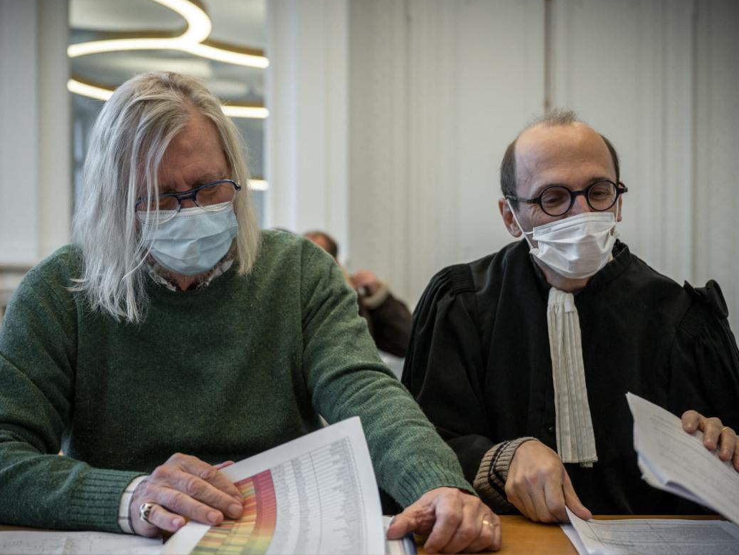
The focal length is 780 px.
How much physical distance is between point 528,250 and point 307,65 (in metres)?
3.76

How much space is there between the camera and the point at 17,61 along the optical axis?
513 cm

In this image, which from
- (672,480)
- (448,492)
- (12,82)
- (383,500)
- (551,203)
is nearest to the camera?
(672,480)

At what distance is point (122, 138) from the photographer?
1547 millimetres

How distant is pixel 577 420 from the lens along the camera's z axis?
166 cm

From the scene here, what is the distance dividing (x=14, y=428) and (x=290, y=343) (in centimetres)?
54

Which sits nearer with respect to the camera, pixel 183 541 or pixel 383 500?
pixel 183 541

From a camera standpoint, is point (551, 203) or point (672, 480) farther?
point (551, 203)

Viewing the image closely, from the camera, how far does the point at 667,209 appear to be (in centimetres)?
566

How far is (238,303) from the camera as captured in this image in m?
1.63

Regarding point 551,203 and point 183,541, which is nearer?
point 183,541

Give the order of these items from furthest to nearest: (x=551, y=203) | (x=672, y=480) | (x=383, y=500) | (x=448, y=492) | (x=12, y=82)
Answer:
(x=12, y=82) → (x=551, y=203) → (x=383, y=500) → (x=448, y=492) → (x=672, y=480)

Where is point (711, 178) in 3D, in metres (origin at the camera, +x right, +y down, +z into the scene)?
(2.50, -0.72, 5.76)

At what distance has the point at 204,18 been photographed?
18.6 feet

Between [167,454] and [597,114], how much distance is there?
489cm

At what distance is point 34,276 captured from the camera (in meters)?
1.56

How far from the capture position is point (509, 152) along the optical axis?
73.8 inches

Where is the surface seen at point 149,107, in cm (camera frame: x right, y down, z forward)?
(-43, -33, 154)

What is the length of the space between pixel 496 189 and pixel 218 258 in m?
4.27

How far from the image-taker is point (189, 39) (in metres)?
5.67

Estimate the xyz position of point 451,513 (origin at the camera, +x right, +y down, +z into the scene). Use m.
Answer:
(0.11, 0.33, 1.10)

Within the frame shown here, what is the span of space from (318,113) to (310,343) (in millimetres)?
3859

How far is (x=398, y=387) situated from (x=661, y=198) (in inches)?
186
